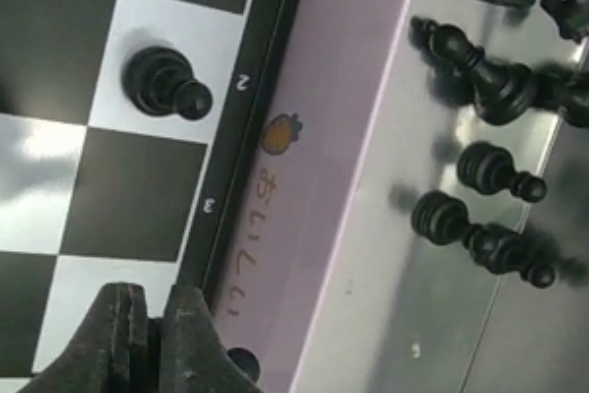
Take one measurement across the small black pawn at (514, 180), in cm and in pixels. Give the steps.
Physical span: about 2.6 cm
Edges: (461, 157), (544, 193)
Span in the image = sqrt((544 - 461)^2 + (193 - 157)^2) = 90 px
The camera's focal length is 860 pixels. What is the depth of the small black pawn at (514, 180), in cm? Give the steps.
Distance from the camera = focal length * physical span / span in the image = 860 * 2.6 / 90 = 24.8 cm
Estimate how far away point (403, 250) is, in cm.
26.9
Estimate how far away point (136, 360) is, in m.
0.106
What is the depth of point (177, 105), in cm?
19.0
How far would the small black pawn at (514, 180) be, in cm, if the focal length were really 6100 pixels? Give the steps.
Distance from the camera = focal length * physical span / span in the image = 6100 * 2.6 / 90 = 176.2 cm
